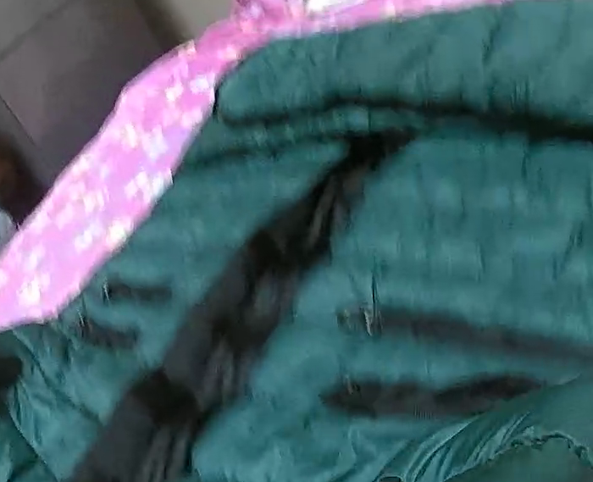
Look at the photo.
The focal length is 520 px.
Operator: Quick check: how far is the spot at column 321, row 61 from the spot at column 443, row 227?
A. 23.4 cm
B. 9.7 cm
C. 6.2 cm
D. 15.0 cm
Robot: A
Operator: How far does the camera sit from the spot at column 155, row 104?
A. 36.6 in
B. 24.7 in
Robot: A
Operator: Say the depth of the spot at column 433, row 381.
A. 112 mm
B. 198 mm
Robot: B
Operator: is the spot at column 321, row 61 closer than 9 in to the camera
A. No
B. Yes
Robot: A
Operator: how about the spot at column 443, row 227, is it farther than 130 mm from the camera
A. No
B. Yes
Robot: B
